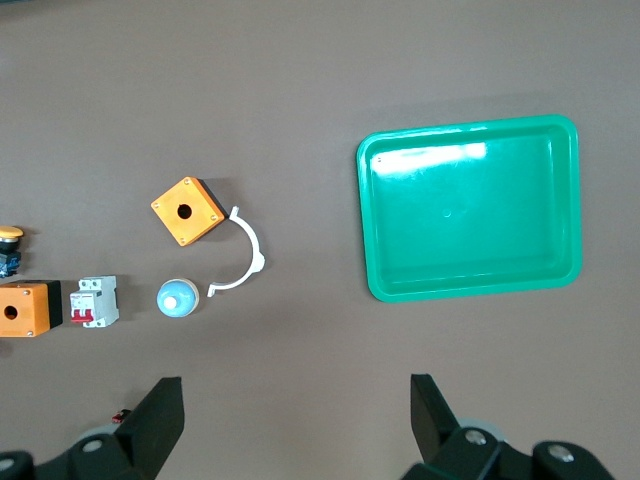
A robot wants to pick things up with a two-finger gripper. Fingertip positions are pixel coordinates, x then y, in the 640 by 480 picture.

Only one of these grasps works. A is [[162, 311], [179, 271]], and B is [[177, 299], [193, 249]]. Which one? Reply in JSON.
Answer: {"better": "A", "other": "finger_hits_object"}

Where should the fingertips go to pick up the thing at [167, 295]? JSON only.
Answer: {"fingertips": [[167, 275], [194, 316]]}

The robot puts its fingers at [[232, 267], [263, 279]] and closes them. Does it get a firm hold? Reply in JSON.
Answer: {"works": true}

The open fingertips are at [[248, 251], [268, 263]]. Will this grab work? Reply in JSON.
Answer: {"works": true}

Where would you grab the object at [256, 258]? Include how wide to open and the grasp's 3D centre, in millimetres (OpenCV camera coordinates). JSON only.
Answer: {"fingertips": [[247, 259], [270, 267]], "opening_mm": 39, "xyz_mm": [-103, 35, 628]}

